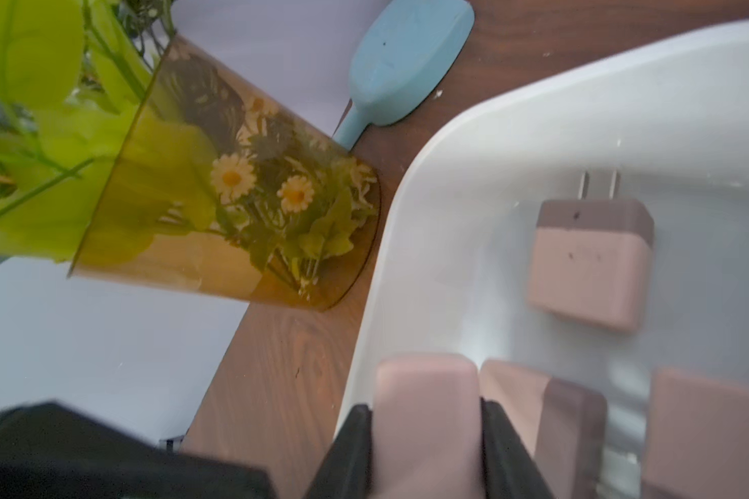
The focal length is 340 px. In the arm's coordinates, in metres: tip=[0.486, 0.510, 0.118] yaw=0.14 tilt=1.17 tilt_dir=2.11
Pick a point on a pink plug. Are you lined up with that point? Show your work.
Pink plug: pixel (425, 477)
Spot straight below the gripper: (414, 424)
Error right in the picture ≈ 0.009 m
Error up in the picture ≈ -0.011 m
Picture right, in the arm's axes = (cos(yaw), sin(yaw)) = (cos(0.14), sin(0.14)) = (0.990, 0.140)
Picture up, in the arm's axes = (-sin(yaw), cos(yaw)) = (-0.140, 0.990)
Move = error right × picture right + error up × picture up = 0.009 × (0.990, 0.140) + (-0.011) × (-0.140, 0.990) = (0.010, -0.010) m
New position = tip + move = (0.486, 0.510) + (0.010, -0.010) = (0.496, 0.500) m
Distance to move = √(0.010² + (-0.010)²) = 0.014 m
Lined up (within 0.02 m)? 0.014 < 0.02, so yes
